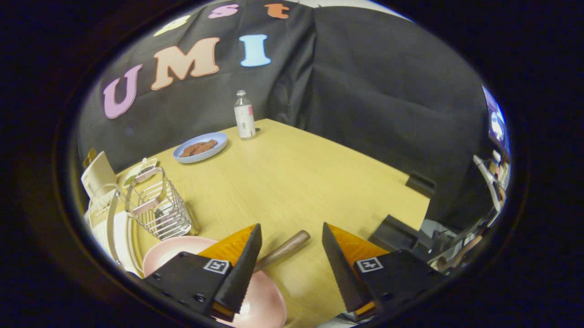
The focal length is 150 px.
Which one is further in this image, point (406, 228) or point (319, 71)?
point (319, 71)

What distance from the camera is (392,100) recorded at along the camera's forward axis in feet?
1.944

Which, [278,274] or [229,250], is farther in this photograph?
[278,274]

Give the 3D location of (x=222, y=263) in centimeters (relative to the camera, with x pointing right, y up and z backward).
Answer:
(-4.3, -6.4, -6.4)

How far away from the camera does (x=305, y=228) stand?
19.6 centimetres

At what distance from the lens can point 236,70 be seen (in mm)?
612

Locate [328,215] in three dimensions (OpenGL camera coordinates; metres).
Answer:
(0.049, -0.078, -0.210)

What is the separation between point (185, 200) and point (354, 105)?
970mm

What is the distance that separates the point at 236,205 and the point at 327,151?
0.886ft

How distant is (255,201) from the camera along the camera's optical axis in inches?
10.06

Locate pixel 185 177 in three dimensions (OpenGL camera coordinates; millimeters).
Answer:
(-300, -23, -325)

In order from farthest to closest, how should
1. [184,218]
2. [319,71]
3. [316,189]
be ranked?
[319,71]
[316,189]
[184,218]

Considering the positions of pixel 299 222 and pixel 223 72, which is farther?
pixel 223 72

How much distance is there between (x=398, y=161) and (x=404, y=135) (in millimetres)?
170

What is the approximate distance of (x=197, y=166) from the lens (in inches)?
14.83

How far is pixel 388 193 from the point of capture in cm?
22.8

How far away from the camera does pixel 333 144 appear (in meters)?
0.424

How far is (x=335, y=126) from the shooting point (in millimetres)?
976

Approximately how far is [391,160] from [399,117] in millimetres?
285

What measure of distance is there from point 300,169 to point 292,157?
0.069 meters

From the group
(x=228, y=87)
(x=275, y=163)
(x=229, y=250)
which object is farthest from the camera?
(x=228, y=87)

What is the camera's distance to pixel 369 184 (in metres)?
0.255

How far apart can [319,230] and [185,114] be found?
2.757ft
